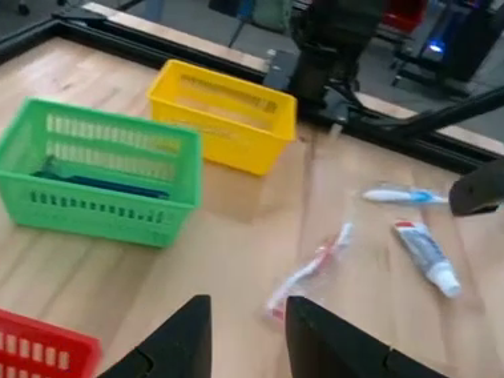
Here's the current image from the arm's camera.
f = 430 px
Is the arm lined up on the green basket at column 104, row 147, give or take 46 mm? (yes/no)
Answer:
No
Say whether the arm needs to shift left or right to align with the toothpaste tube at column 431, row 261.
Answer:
The answer is right.
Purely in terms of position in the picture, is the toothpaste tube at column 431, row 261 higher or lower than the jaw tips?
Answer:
In the picture, the toothpaste tube at column 431, row 261 appears higher than the jaw tips.
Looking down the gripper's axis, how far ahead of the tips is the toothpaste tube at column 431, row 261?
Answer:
277 mm along the approach axis.
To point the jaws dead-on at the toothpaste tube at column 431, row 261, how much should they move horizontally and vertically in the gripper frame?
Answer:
The gripper should go 194 mm right and 97 mm down.
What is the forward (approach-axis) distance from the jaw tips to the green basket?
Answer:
The green basket: 298 mm.
